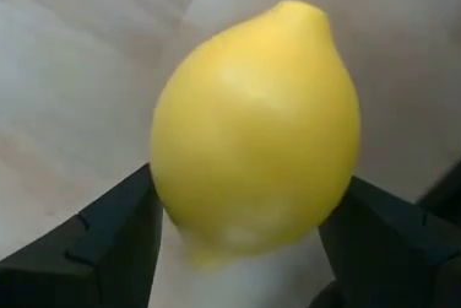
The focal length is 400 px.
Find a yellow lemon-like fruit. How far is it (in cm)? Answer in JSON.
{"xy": [256, 119], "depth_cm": 7.3}
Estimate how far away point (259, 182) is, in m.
0.07
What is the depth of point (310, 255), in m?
0.13
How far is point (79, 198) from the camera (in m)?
0.13
